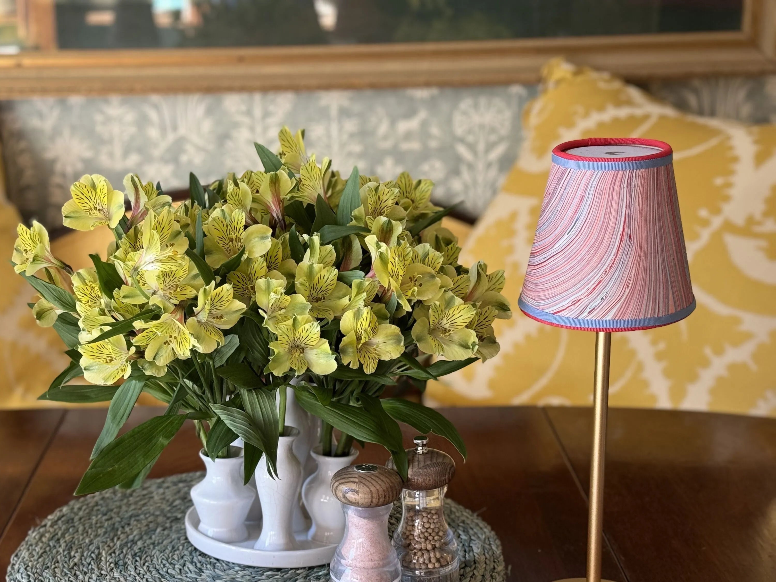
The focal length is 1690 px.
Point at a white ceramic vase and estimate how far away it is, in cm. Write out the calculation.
Position in the image: (278, 496)
Endpoints: (273, 550), (286, 425)
Apparent size = √((286 - 273)² + (550 - 425)²) = 126 px
True size ≈ 9.9 cm
Depth = focal length × true size / apparent size = 1690 × 9.9 / 126 = 132.8 cm
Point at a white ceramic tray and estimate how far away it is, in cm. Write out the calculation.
Position in the image: (259, 556)
Endpoints: (188, 536), (331, 559)
Apparent size = √((331 - 188)² + (559 - 536)²) = 145 px
True size ≈ 11.5 cm
Depth = focal length × true size / apparent size = 1690 × 11.5 / 145 = 134.0 cm
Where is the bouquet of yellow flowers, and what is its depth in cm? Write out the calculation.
Position in the image: (263, 311)
Endpoints: (38, 319), (504, 298)
Apparent size = √((504 - 38)² + (319 - 298)²) = 466 px
True size ≈ 34.4 cm
Depth = focal length × true size / apparent size = 1690 × 34.4 / 466 = 124.8 cm
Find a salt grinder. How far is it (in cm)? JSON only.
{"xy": [366, 545], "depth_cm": 124.3}
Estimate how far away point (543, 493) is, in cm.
156.5
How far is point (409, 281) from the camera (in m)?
1.215
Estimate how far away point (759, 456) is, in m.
1.631
